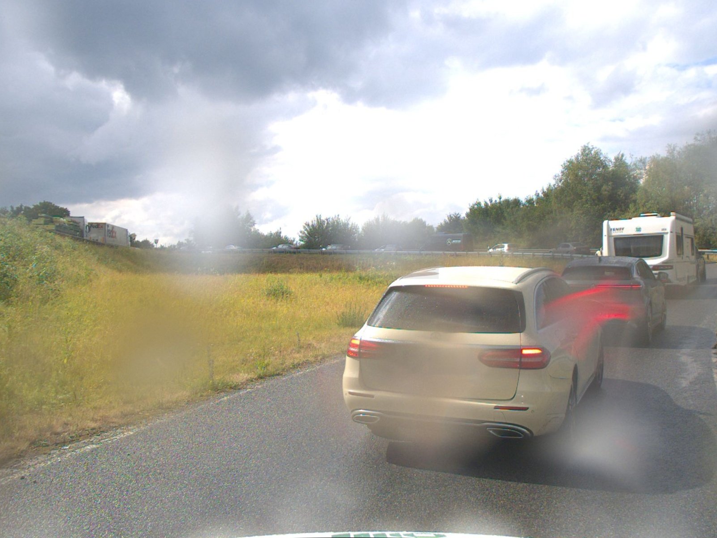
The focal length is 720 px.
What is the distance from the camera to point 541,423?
5246 mm

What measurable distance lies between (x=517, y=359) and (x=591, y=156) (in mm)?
79415

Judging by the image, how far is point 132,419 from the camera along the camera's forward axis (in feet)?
23.5

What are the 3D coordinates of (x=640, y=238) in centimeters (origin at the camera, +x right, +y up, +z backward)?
(928, 95, -2395)

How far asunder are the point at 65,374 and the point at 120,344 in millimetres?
1640

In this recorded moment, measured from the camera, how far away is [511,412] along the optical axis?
5.24m

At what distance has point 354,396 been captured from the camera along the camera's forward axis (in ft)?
18.6

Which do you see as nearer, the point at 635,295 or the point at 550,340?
the point at 550,340

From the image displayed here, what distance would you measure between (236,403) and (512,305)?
12.2 feet

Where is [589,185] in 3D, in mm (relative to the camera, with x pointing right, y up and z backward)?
(24571, 8474, -77424)

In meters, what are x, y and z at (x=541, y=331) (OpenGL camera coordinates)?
(1.37, -0.45, -5.44)

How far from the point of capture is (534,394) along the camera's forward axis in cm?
521

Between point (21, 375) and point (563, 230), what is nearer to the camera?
point (21, 375)

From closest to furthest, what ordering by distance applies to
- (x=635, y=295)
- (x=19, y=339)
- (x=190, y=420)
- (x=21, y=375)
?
(x=190, y=420) < (x=21, y=375) < (x=19, y=339) < (x=635, y=295)

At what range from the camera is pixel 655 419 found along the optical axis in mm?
7176

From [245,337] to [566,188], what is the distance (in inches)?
2757

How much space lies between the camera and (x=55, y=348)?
1213cm

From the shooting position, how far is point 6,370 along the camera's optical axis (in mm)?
9470

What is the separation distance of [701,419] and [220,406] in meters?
4.89

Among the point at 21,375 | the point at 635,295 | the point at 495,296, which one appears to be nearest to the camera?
the point at 495,296

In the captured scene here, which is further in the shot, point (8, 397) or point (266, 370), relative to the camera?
point (266, 370)

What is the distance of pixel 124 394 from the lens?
9.19m

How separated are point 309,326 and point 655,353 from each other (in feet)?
27.3
